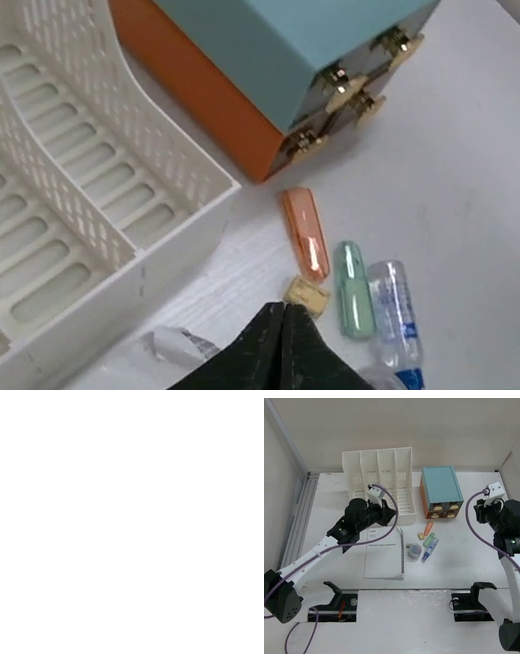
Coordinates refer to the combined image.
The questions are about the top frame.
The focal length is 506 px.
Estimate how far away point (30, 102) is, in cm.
39.8
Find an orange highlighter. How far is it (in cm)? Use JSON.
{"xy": [304, 232], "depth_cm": 42.3}
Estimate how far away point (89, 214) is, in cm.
31.3
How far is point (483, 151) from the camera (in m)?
0.549
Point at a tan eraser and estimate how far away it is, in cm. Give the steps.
Pixel: (307, 293)
Edge pixels: (289, 286), (326, 308)
Size in pixels = sqrt((326 - 289)^2 + (308 - 286)^2) = 43 px
Physical size ≈ 3.4 cm
Distance = focal length * physical size / size in pixels = 506 * 3.4 / 43 = 40.0 cm
